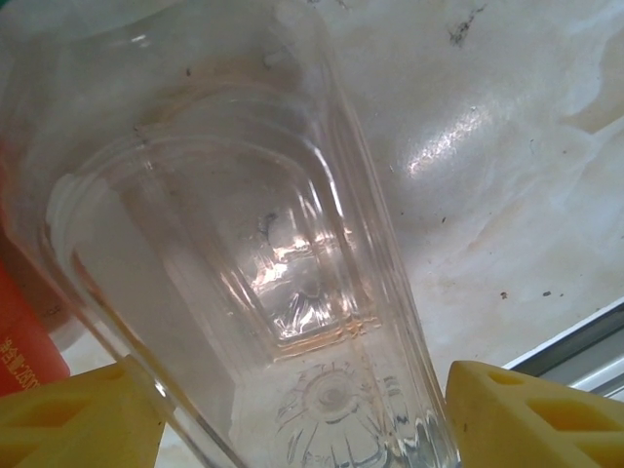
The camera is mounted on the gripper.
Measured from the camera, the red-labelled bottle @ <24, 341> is 0.093 m away.
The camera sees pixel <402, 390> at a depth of 0.147 m.
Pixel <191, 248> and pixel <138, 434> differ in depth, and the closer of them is pixel <138, 434>.
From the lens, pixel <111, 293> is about 0.121 m away.
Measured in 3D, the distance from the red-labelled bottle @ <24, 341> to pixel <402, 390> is 0.123 m.
